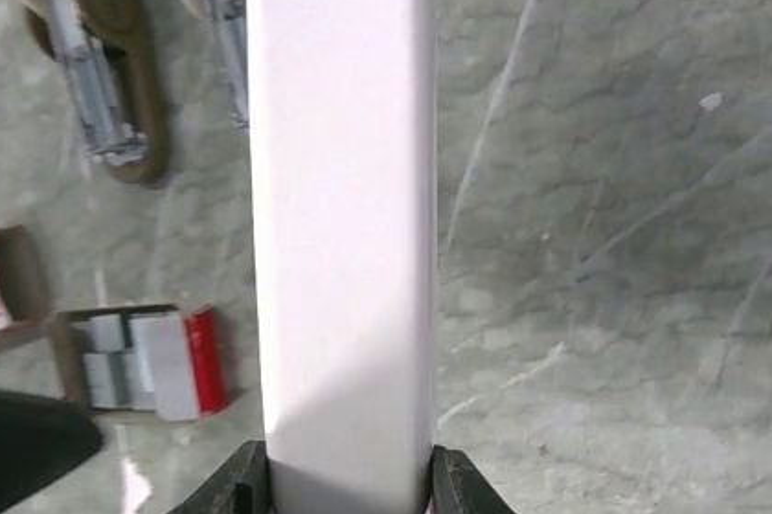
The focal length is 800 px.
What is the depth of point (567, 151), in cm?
19.2
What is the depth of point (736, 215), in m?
0.175
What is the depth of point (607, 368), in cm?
19.8
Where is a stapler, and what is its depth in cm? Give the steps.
Location: (340, 206)
Opposite edges: (254, 241), (435, 238)
Size in pixels = sqrt((435 - 254)^2 + (241 - 238)^2) = 181 px
Physical size ≈ 2.8 cm
Depth = focal length * physical size / size in pixels = 800 * 2.8 / 181 = 12.4 cm
